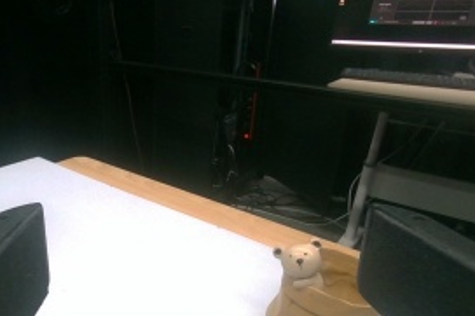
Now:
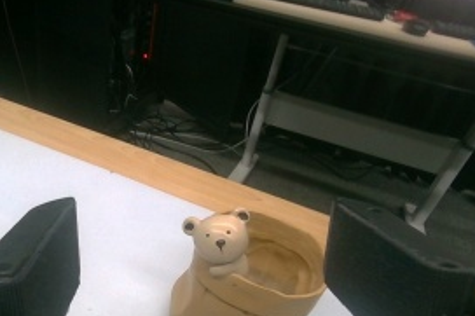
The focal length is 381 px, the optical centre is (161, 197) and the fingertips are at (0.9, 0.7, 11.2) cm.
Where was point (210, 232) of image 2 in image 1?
[292, 253]
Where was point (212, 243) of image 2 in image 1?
[293, 262]
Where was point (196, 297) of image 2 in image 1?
[284, 308]
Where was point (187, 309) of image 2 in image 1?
out of view
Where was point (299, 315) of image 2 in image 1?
out of view
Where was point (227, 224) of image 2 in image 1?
[305, 249]
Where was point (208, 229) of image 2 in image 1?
[291, 252]
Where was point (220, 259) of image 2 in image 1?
[300, 274]
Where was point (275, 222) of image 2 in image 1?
[348, 257]
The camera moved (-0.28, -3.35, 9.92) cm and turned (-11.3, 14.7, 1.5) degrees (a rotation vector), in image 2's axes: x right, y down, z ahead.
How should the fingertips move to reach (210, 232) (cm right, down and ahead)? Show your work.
Match in image 1: (292, 253)
Lens distortion: small
With the camera's turn undone = (292, 253) rotated by (11.3, -14.7, -1.5) degrees = (189, 174)
Parallax in y = 174 - 232 = -58 px
Pixels from centre = 174 - 197 = -23 px
Depth = (focal length × move down - pixels from centre × move ahead) / parallax = (381 × (-3.35) - (-23) × 9.92) / (-58) = (-1276.35 - (-228.16)) / (-58) = -1048.19 / (-58) = 18.1 cm
Right of the camera = (x - centre x) × depth / focal length = (210 - 161) × 18.1 / 381 = 2.3 cm
Down from the camera = (y - centre y) × depth / focal length = (232 - 197) × 18.1 / 381 = 1.7 cm
From the fingertips = (right, down, depth) - fingertips = (2.3, 1.7, 18.1) - (0.9, 0.7, 11.2) = (1.4, 1.0, 6.9) cm
Would closing now pinch that exact spot? no
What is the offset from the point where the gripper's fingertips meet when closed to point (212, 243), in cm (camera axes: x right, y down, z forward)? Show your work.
Match in image 1: (293, 262)
Lens distortion: small
With the camera's turn undone = (293, 262) rotated by (11.3, -14.7, -1.5) degrees = (190, 182)
Parallax in y = 182 - 243 = -61 px
Pixels from centre = 182 - 197 = -15 px
Depth = (focal length × move down - pixels from centre × move ahead) / parallax = (381 × (-3.35) - (-15) × 9.92) / (-61) = (-1276.35 - (-148.8)) / (-61) = -1127.55 / (-61) = 18.5 cm
Right of the camera = (x - centre x) × depth / focal length = (212 - 161) × 18.5 / 381 = 2.5 cm
Down from the camera = (y - centre y) × depth / focal length = (243 - 197) × 18.5 / 381 = 2.2 cm
From the fingertips = (right, down, depth) - fingertips = (2.5, 2.2, 18.5) - (0.9, 0.7, 11.2) = (1.6, 1.5, 7.3) cm
Would closing now pinch that exact spot? no
